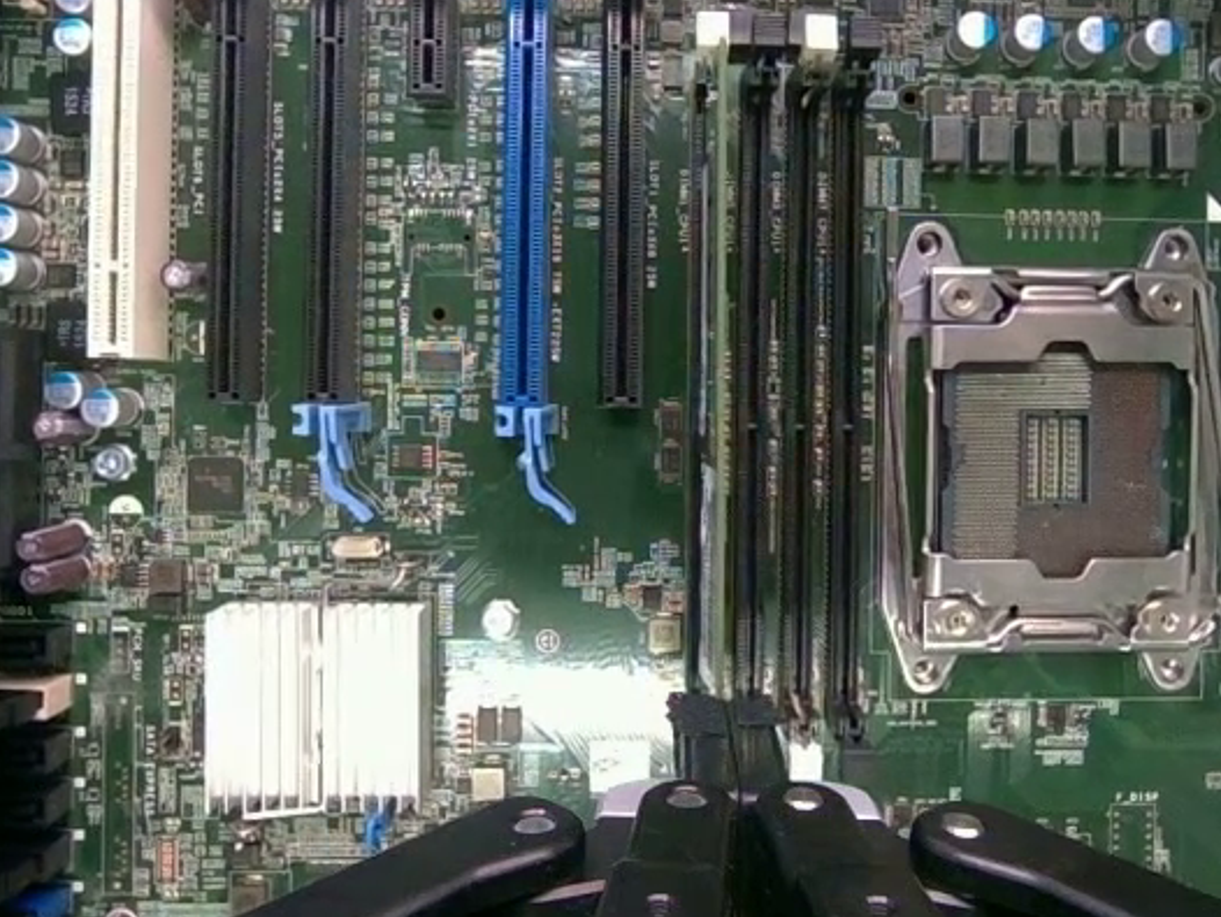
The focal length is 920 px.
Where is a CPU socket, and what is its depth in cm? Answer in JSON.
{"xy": [1061, 514], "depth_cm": 20.1}
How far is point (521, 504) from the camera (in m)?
0.200
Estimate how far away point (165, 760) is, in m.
0.196
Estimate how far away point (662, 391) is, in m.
0.201
